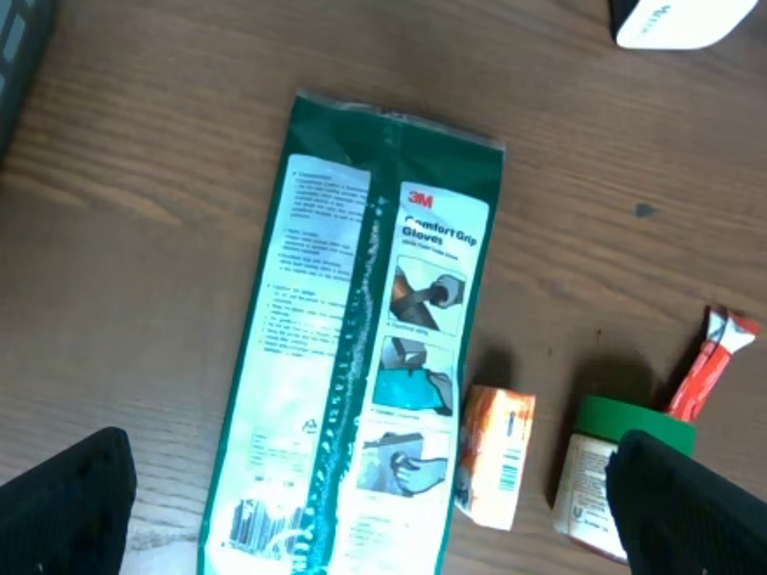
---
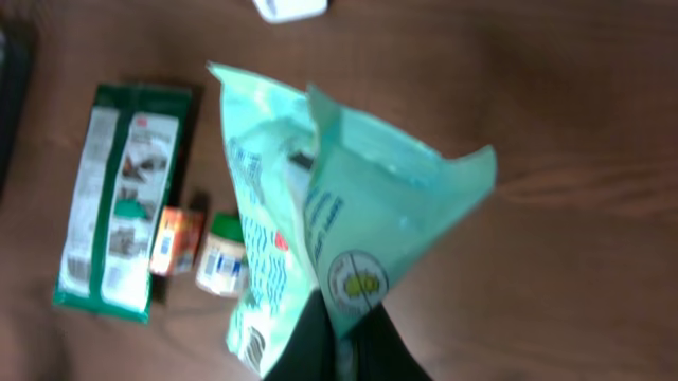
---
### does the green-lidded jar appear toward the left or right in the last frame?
left

